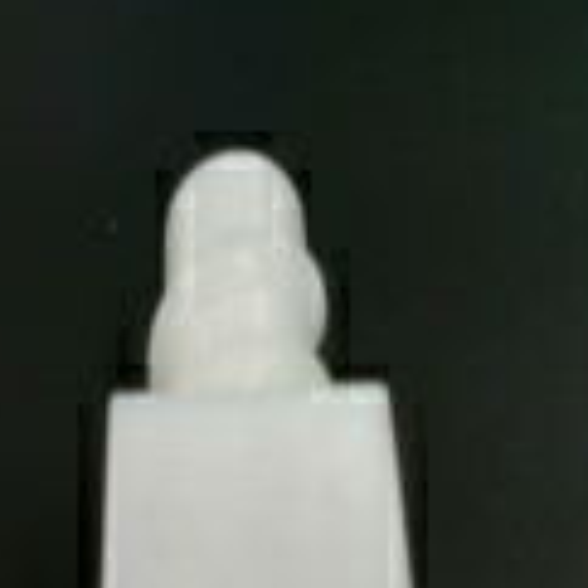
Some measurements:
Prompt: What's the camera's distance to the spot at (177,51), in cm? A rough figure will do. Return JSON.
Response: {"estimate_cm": 15}

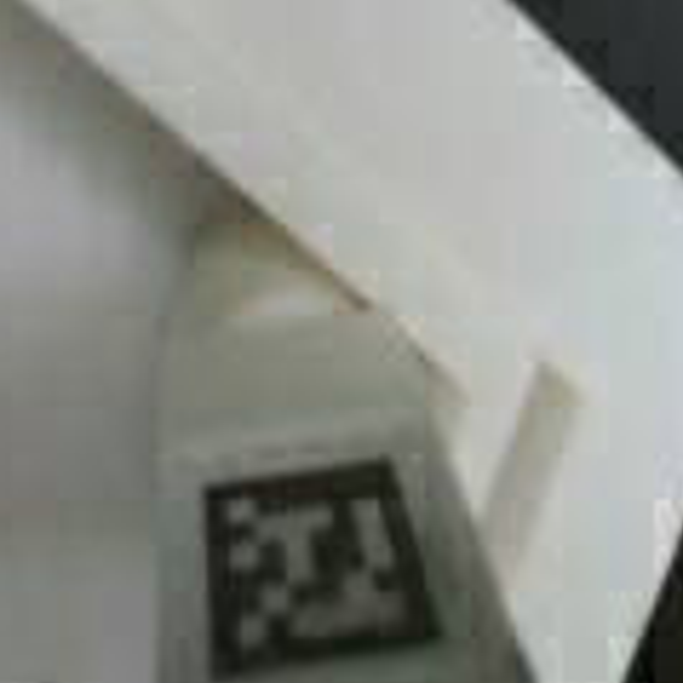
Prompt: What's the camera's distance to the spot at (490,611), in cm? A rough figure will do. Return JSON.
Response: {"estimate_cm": 7}

